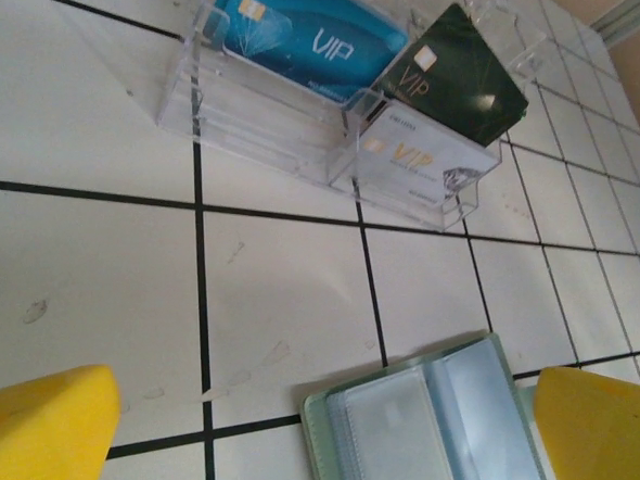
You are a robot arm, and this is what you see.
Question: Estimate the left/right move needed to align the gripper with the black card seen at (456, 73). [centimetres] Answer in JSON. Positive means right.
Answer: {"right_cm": 7.1}

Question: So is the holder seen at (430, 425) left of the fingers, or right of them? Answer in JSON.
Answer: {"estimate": "right"}

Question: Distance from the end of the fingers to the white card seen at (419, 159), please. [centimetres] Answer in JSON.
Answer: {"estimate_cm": 18.9}

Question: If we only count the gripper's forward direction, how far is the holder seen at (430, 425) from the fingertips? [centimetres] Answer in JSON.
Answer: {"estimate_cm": 8.4}

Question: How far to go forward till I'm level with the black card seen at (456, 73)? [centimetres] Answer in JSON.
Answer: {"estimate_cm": 17.4}

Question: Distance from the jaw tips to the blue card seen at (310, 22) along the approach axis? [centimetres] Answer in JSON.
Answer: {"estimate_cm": 16.1}

